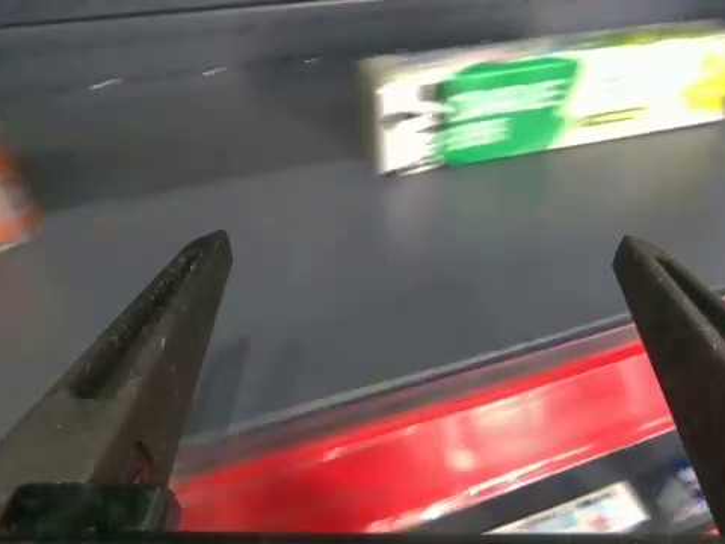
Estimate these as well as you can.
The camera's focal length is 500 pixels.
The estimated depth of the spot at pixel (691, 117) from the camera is 308 mm.
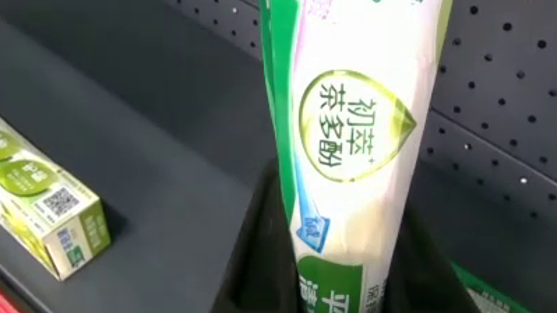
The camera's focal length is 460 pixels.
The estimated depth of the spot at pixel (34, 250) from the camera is 282 mm.
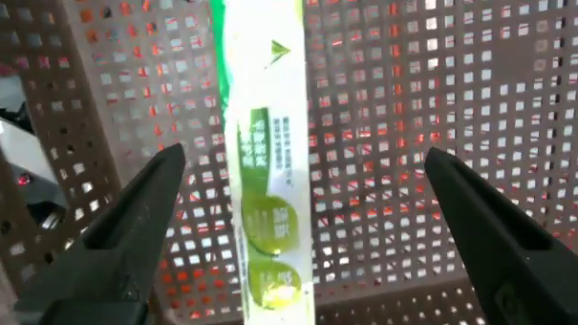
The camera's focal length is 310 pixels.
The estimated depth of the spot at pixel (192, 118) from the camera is 193 mm.
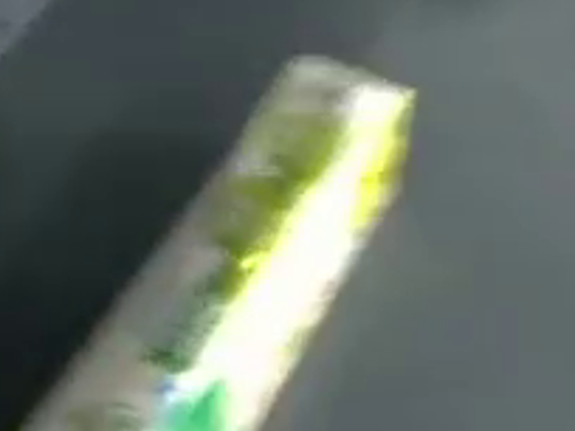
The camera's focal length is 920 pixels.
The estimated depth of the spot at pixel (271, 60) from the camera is 387 mm.
